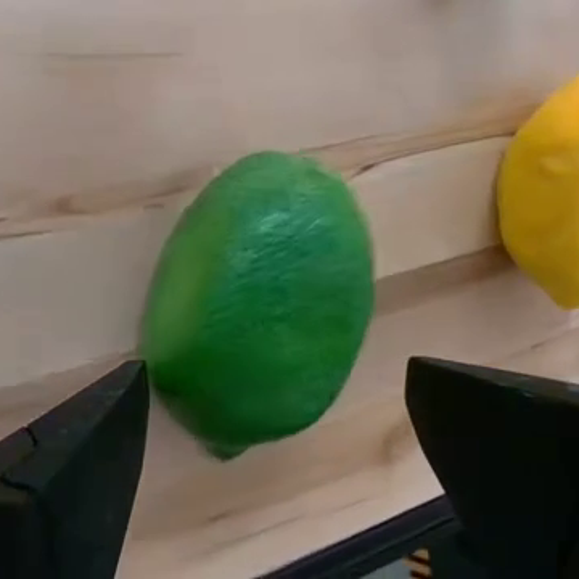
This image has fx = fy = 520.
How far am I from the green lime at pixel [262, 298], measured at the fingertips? Around 0.7 in
